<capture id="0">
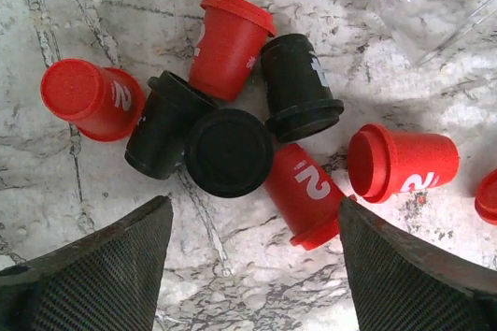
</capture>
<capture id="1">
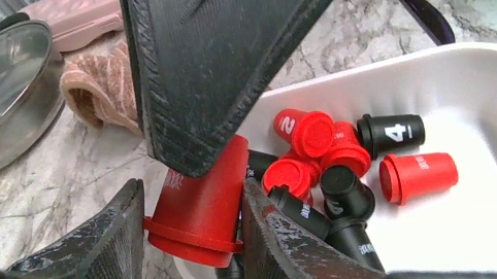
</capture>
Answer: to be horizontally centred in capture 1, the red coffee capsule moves left.
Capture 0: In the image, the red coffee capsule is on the left.
